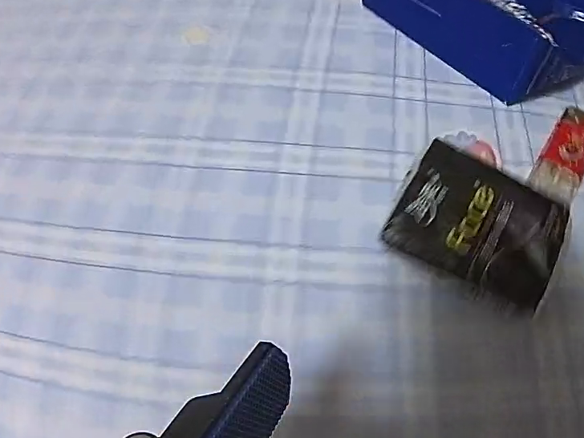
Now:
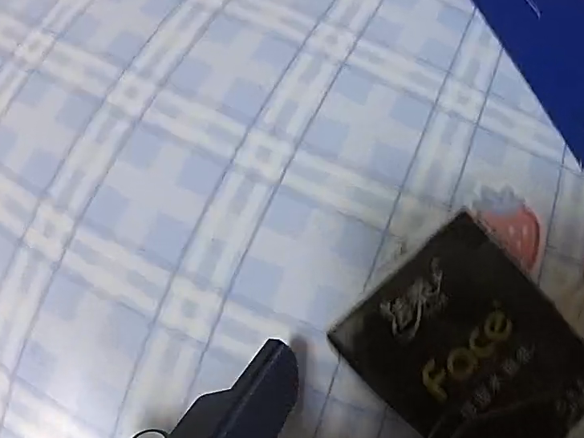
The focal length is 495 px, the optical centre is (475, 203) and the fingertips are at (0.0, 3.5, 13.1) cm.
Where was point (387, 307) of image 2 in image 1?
[411, 207]
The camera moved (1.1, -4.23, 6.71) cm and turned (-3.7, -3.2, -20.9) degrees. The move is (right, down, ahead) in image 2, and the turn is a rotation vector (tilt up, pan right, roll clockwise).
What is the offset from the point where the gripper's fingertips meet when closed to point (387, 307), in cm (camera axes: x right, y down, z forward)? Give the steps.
Same point in image 1: (411, 207)
Lens distortion: small
Corrected for the turn = (411, 207) rotated by (3.7, 3.2, 20.9) degrees = (447, 158)
Disparity in y = 158 - 307 = -149 px
Pixels from centre = 158 - 203 = -45 px
Depth = (focal length · move down - pixels from centre · move ahead) / disparity = (495 · (-4.23) - (-45) · 6.71) / (-149) = (-2093.85 - (-301.95)) / (-149) = -1791.9 / (-149) = 12.0 cm
Right of the camera = (x - centre x) · depth / focal length = (387 - 475) · 12.0 / 495 = -2.1 cm
Down from the camera = (y - centre y) · depth / focal length = (307 - 203) · 12.0 / 495 = 2.5 cm
From the fingertips = (right, down, depth) - fingertips = (-2.1, 2.5, 12.0) - (0.0, 3.5, 13.1) = (-2.1, -1.0, -1.1) cm
Would closing now pinch that exact spot? maybe
